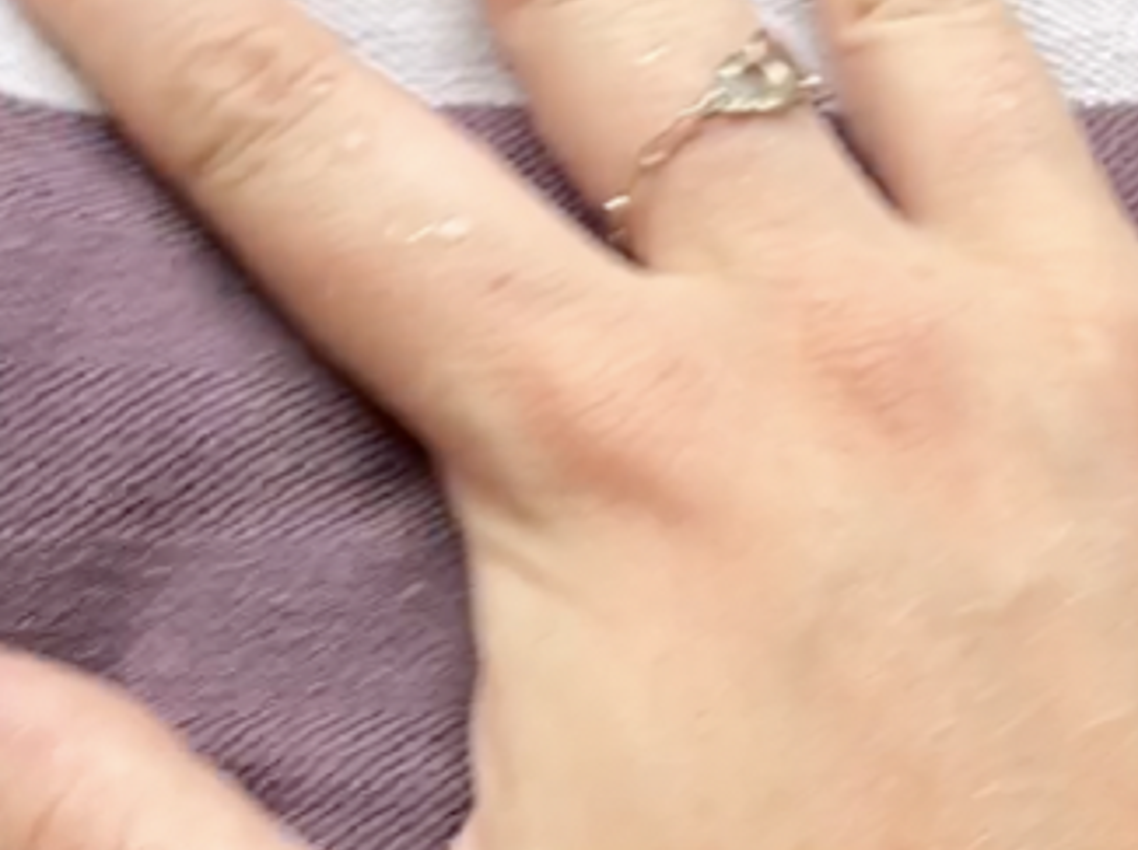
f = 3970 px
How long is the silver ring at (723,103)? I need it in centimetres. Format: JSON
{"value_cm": 2.1}

